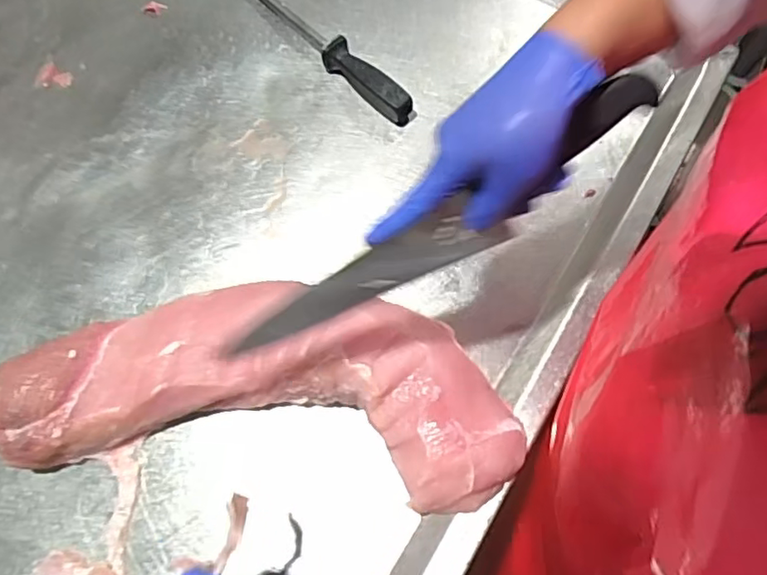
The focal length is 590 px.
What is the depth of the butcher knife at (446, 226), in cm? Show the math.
Opposite edges: (237, 355), (641, 75)
Physical size across the line of sight ≈ 34.2 cm
Size in pixels = √((641 − 237)² + (355 − 75)²) = 492 px
Distance = focal length × physical size ÷ size in pixels = 590 × 34.2 ÷ 492 = 41.0 cm
